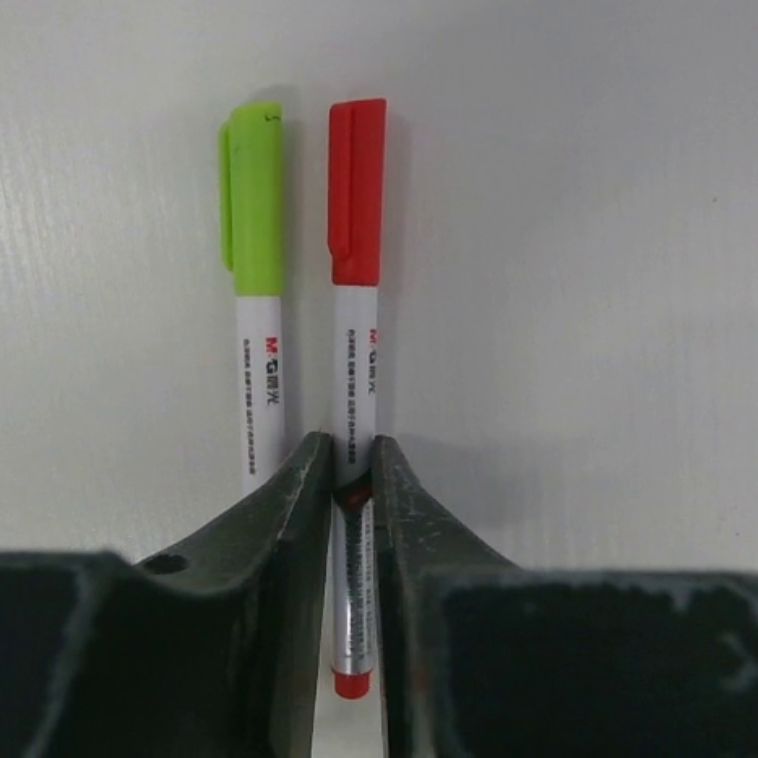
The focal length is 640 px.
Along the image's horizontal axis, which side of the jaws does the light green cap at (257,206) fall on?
left
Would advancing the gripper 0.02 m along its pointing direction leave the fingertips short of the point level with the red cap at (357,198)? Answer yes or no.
Yes.
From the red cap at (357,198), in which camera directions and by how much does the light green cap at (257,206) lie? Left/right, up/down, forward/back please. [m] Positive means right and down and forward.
-0.022, +0.002, +0.000
